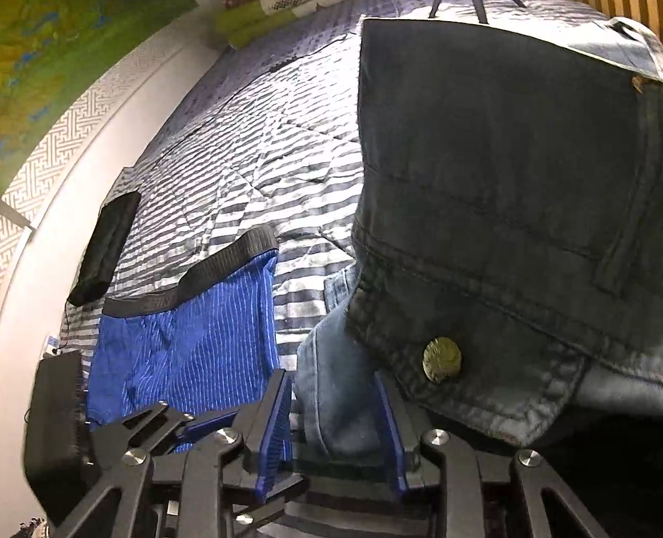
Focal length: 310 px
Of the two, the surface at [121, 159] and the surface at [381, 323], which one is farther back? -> The surface at [121, 159]
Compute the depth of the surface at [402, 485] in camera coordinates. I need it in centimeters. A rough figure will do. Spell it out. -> Six centimetres
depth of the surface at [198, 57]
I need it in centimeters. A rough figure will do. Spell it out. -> One hundred twenty-five centimetres
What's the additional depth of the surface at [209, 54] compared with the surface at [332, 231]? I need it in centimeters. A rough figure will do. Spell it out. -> One hundred eight centimetres
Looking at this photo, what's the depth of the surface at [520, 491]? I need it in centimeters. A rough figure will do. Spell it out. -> Five centimetres
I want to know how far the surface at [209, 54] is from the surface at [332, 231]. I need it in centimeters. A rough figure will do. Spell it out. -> One hundred seventy-four centimetres
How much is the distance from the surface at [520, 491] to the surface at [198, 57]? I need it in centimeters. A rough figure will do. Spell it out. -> One hundred eighty-four centimetres
